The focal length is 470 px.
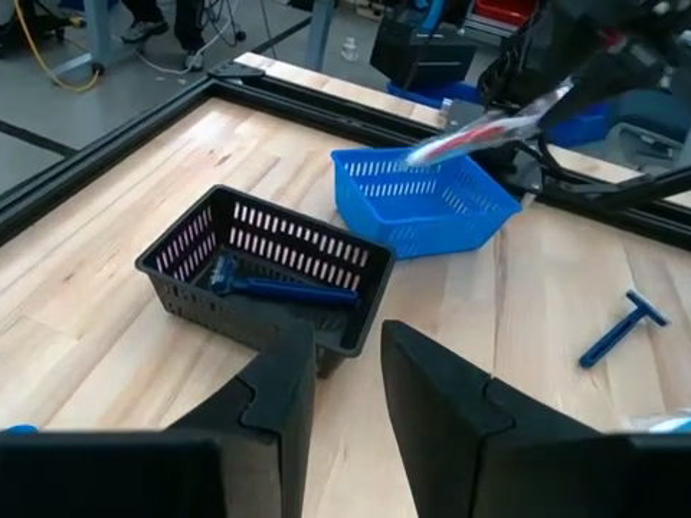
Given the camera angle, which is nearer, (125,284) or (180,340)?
(180,340)

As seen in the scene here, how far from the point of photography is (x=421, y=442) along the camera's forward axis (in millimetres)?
80

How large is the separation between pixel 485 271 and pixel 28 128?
2195 mm

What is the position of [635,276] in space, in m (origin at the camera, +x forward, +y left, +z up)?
(0.499, -0.296, -0.019)

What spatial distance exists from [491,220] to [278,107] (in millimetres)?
315

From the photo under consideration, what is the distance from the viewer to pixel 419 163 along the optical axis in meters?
0.38

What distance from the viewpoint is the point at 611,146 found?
7.785 feet

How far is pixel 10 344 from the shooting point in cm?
28.0

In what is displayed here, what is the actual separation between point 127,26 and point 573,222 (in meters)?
2.96

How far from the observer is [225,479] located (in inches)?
1.49

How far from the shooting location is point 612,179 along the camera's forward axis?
2.171ft

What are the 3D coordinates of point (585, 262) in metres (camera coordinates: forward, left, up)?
(0.500, -0.246, -0.004)

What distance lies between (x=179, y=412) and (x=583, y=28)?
391 mm

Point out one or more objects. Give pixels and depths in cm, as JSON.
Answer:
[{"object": "black bin", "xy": [272, 269], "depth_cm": 38.5}]

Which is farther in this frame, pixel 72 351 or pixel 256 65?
pixel 256 65

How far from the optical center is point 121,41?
2.61m

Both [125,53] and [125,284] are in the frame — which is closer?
[125,284]

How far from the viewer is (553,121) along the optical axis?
0.38 meters
